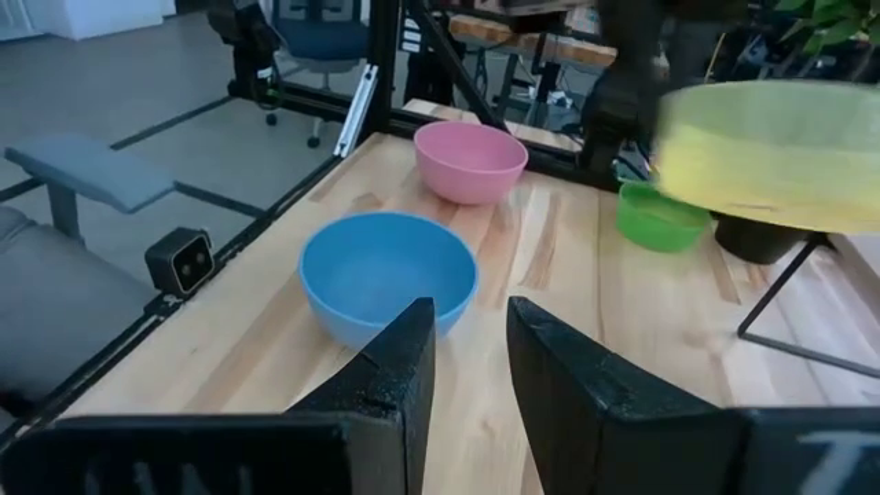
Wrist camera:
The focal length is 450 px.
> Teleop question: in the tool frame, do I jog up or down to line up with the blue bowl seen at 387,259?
down
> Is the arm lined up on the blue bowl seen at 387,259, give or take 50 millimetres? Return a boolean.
false
